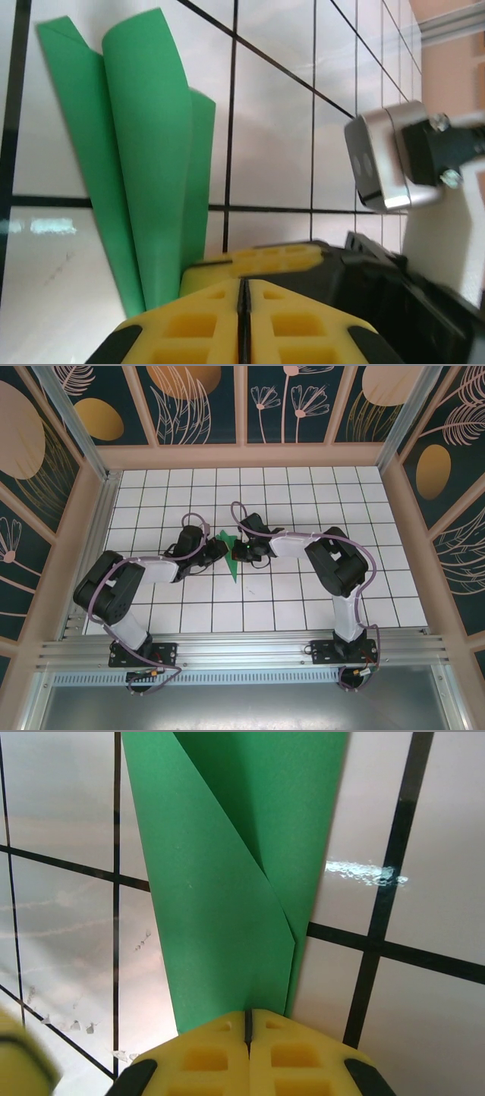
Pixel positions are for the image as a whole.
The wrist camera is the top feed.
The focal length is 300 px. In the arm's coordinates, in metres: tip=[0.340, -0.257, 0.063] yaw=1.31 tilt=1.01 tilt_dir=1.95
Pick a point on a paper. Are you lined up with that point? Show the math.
Paper: pixel (144, 152)
Going straight down, the gripper lands at: (162, 273)
Error right in the image ≈ -0.012 m
Error up in the image ≈ 0.048 m
Image right, in the arm's axes = (cos(yaw), sin(yaw)) = (cos(1.31), sin(1.31)) = (0.258, 0.966)
Image up, in the arm's axes = (-sin(yaw), cos(yaw)) = (-0.966, 0.258)
Move = error right × image right + error up × image up = -0.012 × (0.258, 0.966) + 0.048 × (-0.966, 0.258) = (-0.049, 0.001) m
New position = tip + move = (0.340, -0.257) + (-0.049, 0.001) = (0.291, -0.256) m
Length of the move = √((-0.049)² + 0.001²) = 0.049 m
Lined up (within 0.02 m)? 0.049 ≥ 0.02, so no
